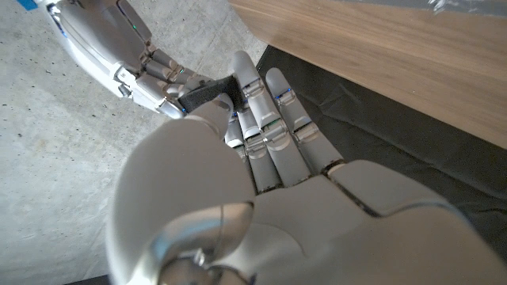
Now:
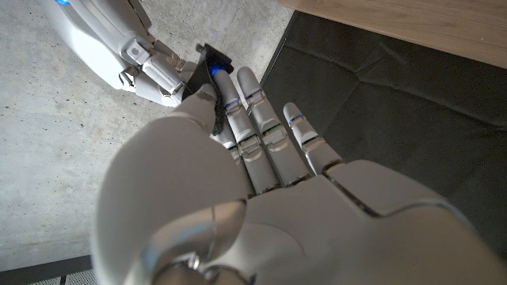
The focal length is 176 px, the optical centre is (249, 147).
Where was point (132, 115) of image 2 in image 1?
[89, 127]
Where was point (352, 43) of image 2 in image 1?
[317, 81]
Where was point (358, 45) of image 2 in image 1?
[321, 83]
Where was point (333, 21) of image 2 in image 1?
[300, 59]
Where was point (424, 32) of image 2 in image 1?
[372, 79]
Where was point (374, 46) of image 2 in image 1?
[334, 85]
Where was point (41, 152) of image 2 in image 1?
out of view
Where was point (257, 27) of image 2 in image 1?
[232, 54]
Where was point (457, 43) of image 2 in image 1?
[396, 92]
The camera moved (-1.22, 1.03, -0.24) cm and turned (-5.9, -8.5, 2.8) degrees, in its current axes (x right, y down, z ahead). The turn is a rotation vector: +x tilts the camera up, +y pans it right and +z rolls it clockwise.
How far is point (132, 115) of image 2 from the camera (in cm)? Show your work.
Match in image 1: (89, 127)
Lens distortion: small
Corrected for the turn = (89, 127) rotated by (5.9, 8.5, -2.8) degrees = (128, 118)
Disparity in x = 128 - 132 = -4 px, too small to triangulate
Depth: about 71.2 cm
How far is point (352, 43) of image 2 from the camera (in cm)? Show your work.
Match in image 1: (317, 81)
Lens distortion: small, but non-square pixels can throw off triangulation
Depth: about 52.4 cm
